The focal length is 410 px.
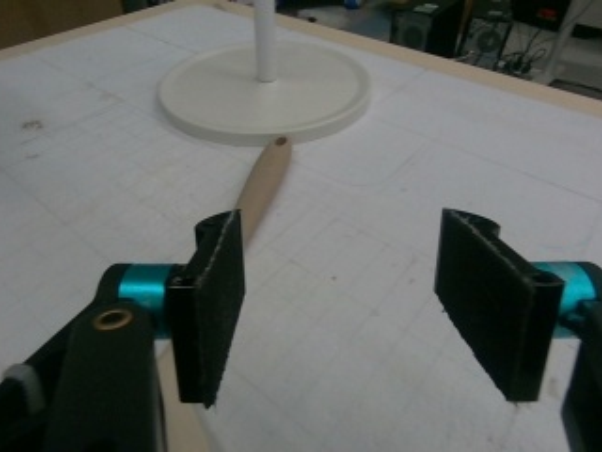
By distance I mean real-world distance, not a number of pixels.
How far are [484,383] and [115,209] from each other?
0.809 feet

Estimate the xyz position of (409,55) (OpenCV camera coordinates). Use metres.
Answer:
(0.127, -0.200, 0.478)

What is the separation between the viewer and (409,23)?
5.249ft

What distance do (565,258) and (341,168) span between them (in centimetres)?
16.0

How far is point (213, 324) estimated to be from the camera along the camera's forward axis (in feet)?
0.26

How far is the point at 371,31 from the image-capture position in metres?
2.42

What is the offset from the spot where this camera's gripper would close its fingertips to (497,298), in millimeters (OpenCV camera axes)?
(29, 7, -35)

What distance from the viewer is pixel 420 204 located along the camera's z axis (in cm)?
28.5

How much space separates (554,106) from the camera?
389 mm

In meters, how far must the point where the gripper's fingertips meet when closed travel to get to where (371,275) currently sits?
0.13

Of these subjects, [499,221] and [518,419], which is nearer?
[518,419]

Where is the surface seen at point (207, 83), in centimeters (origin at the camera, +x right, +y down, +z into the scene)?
(-9.1, -13.9, 39.9)

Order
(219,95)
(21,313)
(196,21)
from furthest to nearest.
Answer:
(196,21), (219,95), (21,313)

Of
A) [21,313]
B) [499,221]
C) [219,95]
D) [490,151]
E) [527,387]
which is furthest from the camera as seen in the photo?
[219,95]

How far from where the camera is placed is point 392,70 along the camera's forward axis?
0.45m

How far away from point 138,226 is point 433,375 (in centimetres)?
19.8

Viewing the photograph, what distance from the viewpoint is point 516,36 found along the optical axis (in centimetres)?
224.4

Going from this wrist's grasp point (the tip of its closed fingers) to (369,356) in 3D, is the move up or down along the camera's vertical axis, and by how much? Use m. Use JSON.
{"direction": "down", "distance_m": 0.058}

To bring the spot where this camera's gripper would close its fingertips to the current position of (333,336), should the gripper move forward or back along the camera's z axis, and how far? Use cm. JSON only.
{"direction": "forward", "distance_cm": 9.8}

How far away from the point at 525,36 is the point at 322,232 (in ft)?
8.37

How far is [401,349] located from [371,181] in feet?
0.45

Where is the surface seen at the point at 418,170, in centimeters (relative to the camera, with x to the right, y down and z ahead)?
(9.0, -4.3, 31.4)

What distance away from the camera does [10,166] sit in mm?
319

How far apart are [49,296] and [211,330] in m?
0.20

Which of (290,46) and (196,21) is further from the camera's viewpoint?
(196,21)

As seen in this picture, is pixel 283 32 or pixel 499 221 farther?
pixel 283 32

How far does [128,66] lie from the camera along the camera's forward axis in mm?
459
